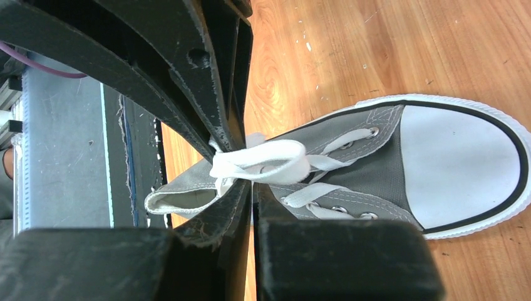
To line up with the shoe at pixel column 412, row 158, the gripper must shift right.
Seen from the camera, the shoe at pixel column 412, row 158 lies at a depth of 144mm.
